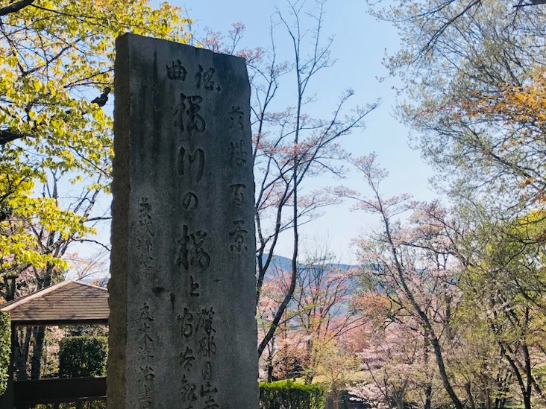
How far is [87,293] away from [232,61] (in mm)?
11228

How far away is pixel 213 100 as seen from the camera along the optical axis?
17.5 ft

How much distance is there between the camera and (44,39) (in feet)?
23.4

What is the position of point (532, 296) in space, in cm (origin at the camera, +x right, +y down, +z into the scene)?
(506, 182, 1275)

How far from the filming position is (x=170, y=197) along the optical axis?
490cm

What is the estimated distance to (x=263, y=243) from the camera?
56.3ft

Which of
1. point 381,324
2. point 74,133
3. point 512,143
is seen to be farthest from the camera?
point 381,324

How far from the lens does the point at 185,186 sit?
5.00m

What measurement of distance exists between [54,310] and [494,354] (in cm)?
1030

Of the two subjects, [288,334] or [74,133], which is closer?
[74,133]

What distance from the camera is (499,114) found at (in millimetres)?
11411

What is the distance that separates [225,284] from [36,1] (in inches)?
172

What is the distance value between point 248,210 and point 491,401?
13460mm

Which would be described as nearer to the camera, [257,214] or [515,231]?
[515,231]

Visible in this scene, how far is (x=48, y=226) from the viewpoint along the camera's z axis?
8725 millimetres

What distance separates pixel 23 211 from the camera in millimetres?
8289

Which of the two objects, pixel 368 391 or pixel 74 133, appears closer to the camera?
pixel 74 133

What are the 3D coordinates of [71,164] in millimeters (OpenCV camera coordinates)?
(-2763, -554, 8334)

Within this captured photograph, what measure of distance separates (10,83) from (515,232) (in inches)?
434

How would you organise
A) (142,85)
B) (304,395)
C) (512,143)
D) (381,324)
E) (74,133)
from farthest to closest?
(381,324), (304,395), (512,143), (74,133), (142,85)

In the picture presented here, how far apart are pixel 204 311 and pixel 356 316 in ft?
78.2

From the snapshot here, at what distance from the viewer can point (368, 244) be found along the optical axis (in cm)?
2147

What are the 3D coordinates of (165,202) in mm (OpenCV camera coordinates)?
(-851, -17, 4868)
